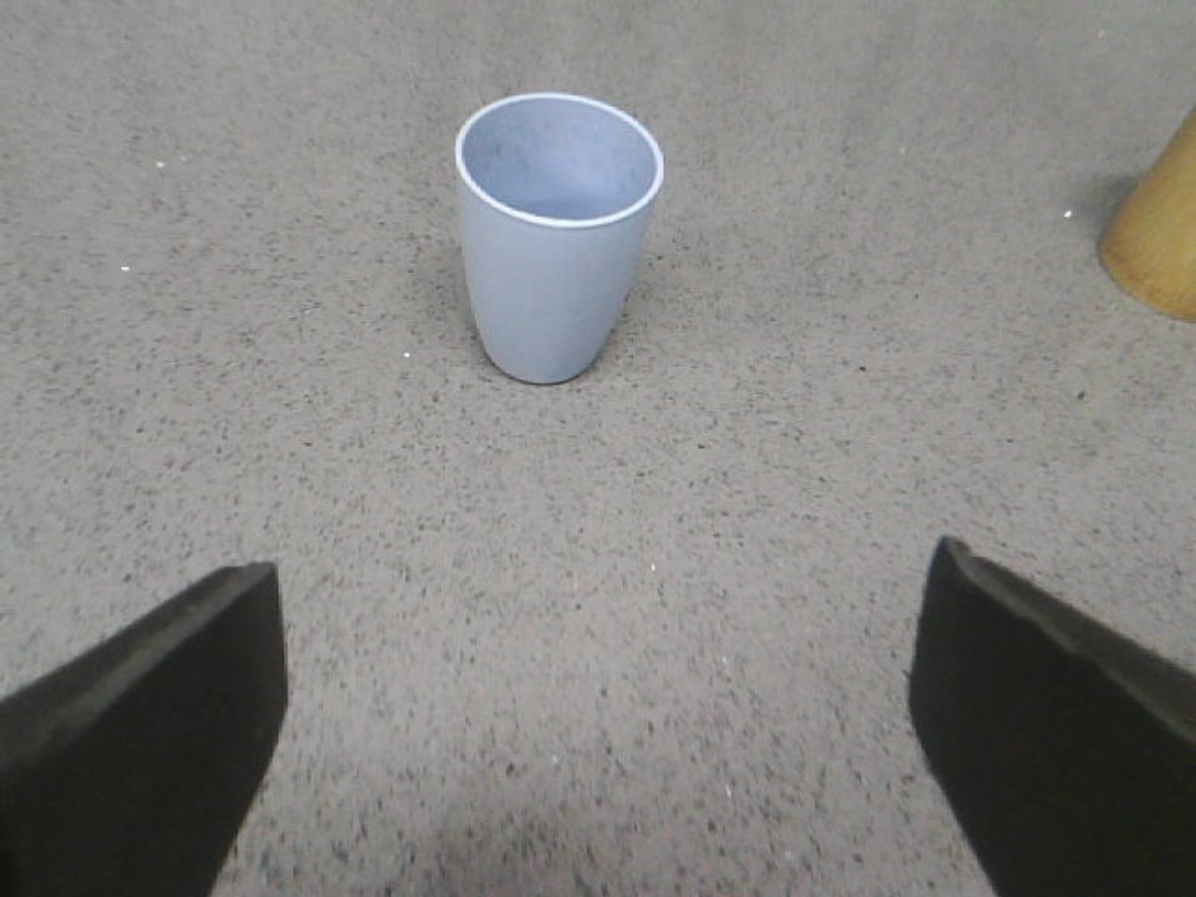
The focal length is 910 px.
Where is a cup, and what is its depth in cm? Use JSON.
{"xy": [563, 172], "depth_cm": 38.9}
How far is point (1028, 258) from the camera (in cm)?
50.1
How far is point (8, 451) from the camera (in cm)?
35.5
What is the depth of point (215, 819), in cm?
8.5
